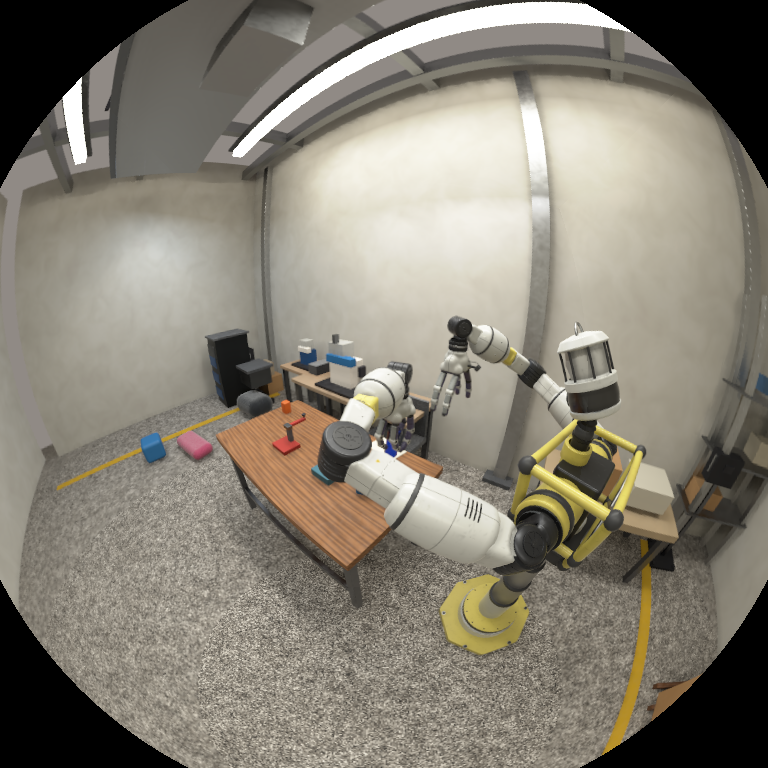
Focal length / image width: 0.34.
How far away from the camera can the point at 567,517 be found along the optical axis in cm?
49.1

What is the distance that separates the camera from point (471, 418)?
238.3cm

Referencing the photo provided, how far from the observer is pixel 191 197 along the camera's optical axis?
2655mm

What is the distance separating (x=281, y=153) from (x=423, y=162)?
286.1 cm

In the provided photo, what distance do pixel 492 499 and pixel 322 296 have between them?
9.925 feet

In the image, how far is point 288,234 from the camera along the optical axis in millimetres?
3241

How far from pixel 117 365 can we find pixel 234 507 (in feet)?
10.488

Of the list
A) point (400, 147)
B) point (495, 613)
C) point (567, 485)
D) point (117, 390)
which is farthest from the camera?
point (117, 390)

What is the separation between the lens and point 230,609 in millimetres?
1021

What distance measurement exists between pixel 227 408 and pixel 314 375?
1833 millimetres

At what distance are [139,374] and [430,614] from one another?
483.1cm

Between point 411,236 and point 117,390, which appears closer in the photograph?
point 411,236

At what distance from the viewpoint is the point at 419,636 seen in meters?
1.007

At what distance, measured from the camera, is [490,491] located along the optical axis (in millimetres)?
2180

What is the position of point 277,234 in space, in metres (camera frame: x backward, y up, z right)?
(-3.405, 2.368, -1.687)

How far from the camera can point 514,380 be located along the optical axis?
6.611ft

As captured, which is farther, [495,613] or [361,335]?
[361,335]

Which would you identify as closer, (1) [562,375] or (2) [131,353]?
(1) [562,375]

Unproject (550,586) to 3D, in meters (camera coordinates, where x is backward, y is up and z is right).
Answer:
(-1.171, -1.438, 1.182)

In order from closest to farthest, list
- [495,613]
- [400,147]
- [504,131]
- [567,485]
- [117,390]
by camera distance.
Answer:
[567,485] → [495,613] → [504,131] → [400,147] → [117,390]

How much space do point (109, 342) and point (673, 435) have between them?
6750 millimetres

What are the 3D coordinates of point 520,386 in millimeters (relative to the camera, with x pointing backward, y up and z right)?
(-1930, -21, 1119)

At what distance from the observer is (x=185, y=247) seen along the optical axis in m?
2.950
